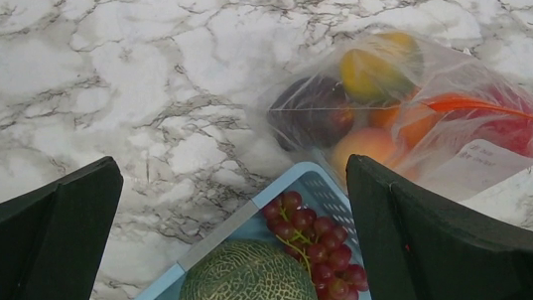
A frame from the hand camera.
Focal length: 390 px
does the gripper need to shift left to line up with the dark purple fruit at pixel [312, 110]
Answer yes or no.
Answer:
no
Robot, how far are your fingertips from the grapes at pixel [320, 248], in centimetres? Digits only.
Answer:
25.2
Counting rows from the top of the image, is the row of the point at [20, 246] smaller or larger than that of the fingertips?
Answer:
larger
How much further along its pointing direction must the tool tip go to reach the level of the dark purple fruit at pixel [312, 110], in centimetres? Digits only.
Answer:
16.0
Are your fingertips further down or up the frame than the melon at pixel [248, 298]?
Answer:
up
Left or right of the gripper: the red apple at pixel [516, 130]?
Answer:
right
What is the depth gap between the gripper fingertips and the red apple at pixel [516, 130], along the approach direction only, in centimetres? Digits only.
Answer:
8.9
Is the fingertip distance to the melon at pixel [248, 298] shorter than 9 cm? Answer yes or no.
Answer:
no
